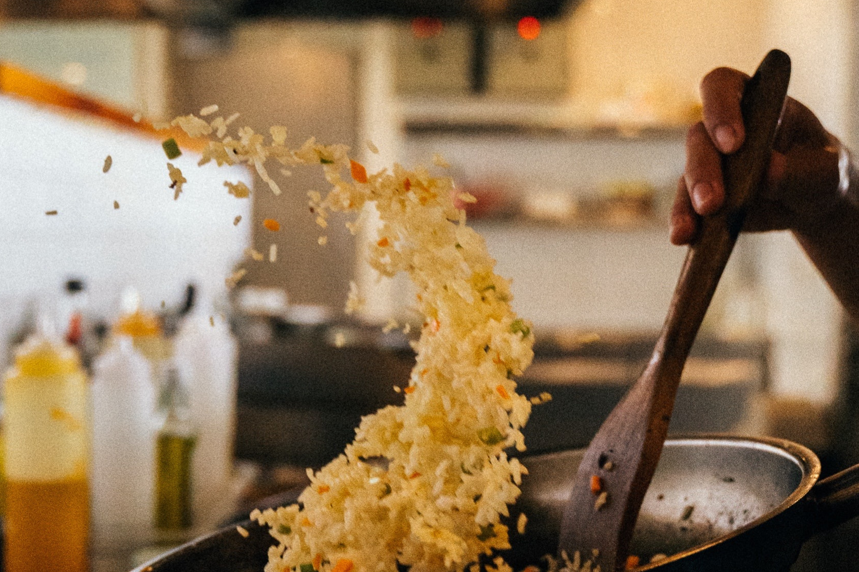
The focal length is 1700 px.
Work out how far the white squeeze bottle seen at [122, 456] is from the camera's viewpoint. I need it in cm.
About 125.3 centimetres

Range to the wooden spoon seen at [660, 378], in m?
About 0.828 metres

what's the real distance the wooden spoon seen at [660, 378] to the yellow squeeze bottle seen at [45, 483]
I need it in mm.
About 470 millimetres

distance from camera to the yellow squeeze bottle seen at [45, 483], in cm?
About 113.9 centimetres

